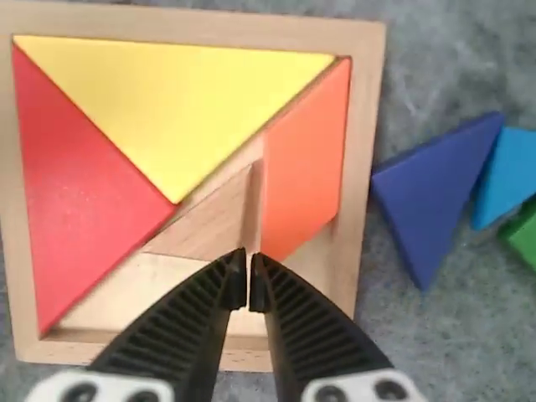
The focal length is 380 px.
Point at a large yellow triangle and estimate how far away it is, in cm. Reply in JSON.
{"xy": [181, 105], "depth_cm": 12.1}
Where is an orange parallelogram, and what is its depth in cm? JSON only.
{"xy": [303, 163], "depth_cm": 12.5}
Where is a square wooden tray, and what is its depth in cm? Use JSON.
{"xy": [367, 151], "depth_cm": 12.4}
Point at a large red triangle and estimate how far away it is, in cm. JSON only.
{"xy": [74, 197], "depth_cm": 12.8}
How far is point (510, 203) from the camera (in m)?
0.127
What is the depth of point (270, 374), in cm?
15.4
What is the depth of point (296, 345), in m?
0.086
